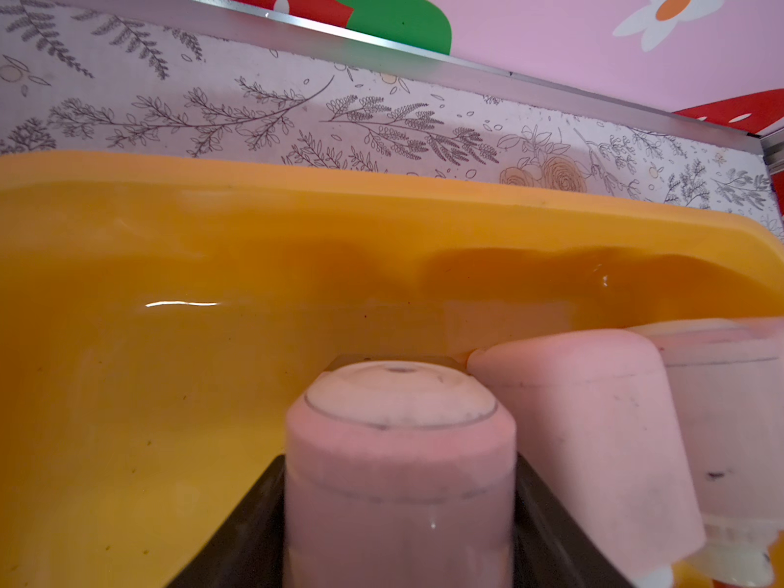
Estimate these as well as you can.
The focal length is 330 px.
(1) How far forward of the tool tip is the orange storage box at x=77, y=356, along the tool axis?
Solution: 3.8 centimeters
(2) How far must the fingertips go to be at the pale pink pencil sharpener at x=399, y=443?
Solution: 4.3 centimeters
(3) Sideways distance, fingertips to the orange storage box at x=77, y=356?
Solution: 12.0 centimeters left
